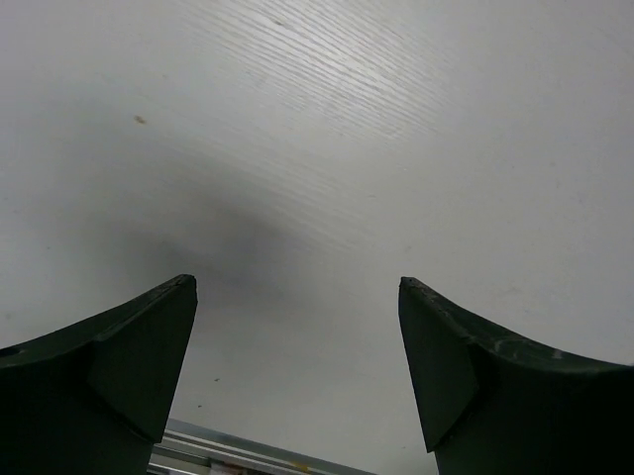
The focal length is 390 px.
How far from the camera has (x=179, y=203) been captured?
0.835 feet

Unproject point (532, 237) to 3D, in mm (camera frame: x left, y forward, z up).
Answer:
(-172, 297, 3)

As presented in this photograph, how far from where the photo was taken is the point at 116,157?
24.1 centimetres

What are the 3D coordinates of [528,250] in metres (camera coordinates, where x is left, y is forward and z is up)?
(-0.170, 0.301, -0.007)

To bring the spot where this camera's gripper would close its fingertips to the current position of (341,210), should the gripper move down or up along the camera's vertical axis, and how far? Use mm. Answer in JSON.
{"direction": "up", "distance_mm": 38}

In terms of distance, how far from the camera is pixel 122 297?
27.0cm

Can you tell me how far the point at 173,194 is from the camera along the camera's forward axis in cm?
25.2

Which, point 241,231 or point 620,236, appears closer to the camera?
point 241,231

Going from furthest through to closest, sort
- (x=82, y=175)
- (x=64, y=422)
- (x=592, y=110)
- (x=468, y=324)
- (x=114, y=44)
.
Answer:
1. (x=592, y=110)
2. (x=82, y=175)
3. (x=114, y=44)
4. (x=468, y=324)
5. (x=64, y=422)

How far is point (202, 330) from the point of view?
0.938 feet

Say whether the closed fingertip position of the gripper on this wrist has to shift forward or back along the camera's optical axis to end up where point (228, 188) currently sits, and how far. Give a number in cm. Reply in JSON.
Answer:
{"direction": "forward", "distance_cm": 10.6}

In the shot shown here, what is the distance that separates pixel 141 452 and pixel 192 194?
0.176 m

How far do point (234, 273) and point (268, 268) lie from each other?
25 millimetres

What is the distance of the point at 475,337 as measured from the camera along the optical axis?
8.5cm

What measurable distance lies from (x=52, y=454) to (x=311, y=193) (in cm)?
21.1

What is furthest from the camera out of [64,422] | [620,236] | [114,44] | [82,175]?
[620,236]

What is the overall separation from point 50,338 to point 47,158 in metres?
0.195

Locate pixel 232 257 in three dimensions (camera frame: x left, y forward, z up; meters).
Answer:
(0.054, 0.271, -0.012)

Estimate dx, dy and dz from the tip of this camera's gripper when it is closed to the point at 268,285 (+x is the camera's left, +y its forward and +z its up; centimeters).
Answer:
(2.4, 13.2, -1.5)

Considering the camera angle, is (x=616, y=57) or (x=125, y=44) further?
(x=616, y=57)

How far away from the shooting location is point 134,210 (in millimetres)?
252

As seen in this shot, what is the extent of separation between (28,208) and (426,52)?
0.270m

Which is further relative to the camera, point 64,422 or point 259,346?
point 259,346

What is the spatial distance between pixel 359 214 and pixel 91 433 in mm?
216

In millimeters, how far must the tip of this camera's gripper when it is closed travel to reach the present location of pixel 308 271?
132

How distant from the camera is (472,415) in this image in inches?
3.19

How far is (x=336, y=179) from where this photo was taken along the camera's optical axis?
26.3 cm
